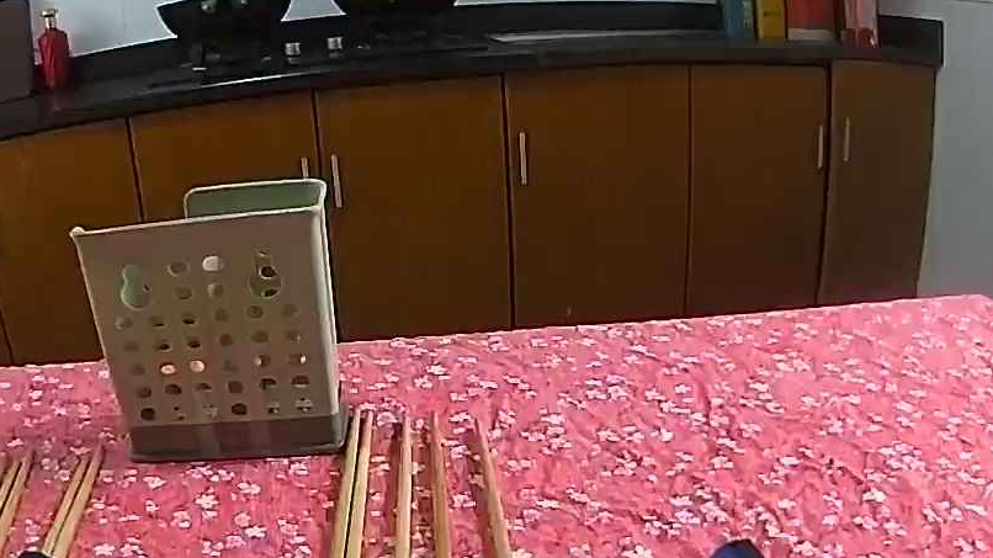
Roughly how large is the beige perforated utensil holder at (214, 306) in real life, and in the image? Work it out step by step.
Real size ≈ 15.4 cm
Opposite edges: (196, 189), (222, 458)
Size in pixels = √((222 - 196)² + (458 - 189)²) = 270 px
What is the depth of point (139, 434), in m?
0.42
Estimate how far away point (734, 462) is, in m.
0.38
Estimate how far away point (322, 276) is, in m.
0.38
